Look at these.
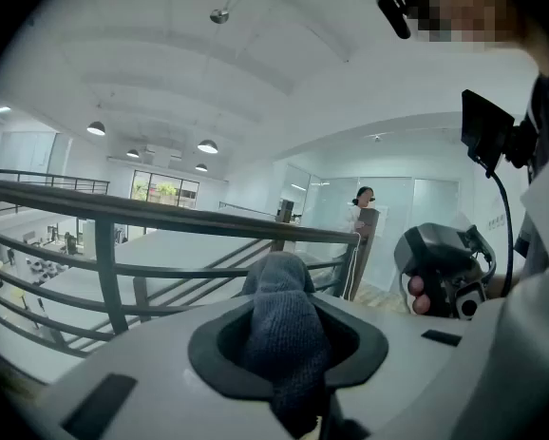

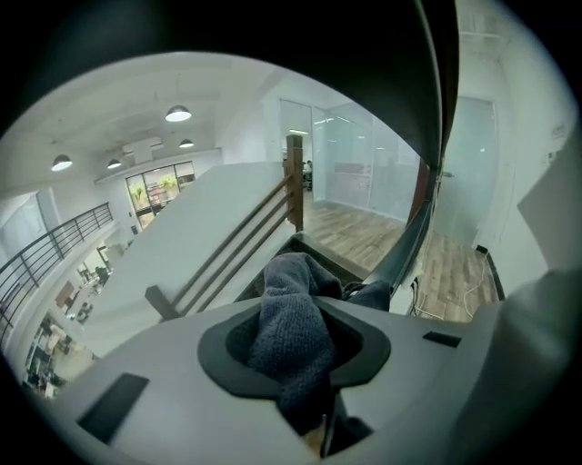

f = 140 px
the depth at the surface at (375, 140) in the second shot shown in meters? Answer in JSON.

{"result_m": 2.22}

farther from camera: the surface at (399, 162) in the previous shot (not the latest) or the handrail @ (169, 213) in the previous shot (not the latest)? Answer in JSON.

{"result": "surface at (399, 162) in the previous shot (not the latest)"}

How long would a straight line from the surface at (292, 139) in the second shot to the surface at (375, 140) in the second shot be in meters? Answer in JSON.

{"result_m": 2.00}

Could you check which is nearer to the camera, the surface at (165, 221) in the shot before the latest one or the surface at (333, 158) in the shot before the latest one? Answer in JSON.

{"result": "surface at (165, 221) in the shot before the latest one"}

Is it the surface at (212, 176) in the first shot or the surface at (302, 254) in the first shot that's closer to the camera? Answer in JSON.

{"result": "surface at (302, 254) in the first shot"}

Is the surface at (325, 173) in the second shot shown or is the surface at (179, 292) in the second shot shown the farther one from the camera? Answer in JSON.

{"result": "surface at (325, 173) in the second shot shown"}

